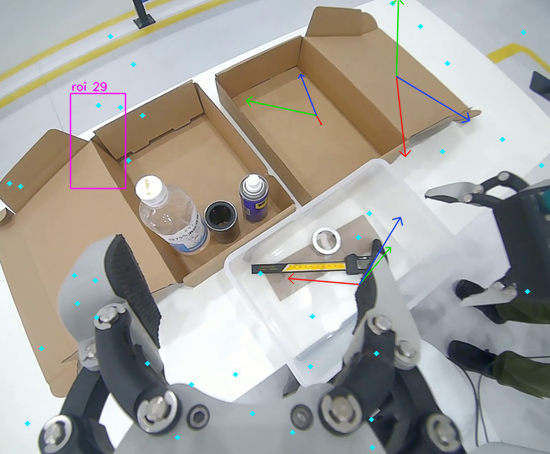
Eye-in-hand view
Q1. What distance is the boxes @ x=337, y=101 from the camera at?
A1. 0.537 m

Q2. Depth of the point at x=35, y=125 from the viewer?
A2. 1.450 m

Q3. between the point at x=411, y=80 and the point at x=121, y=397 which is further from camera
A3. the point at x=411, y=80

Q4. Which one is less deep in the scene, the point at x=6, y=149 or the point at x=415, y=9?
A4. the point at x=415, y=9

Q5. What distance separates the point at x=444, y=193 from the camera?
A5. 0.255 m

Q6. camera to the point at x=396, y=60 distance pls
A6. 0.606 m

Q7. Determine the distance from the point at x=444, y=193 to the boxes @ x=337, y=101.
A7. 0.366 m

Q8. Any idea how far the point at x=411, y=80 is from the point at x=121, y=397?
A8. 0.730 m

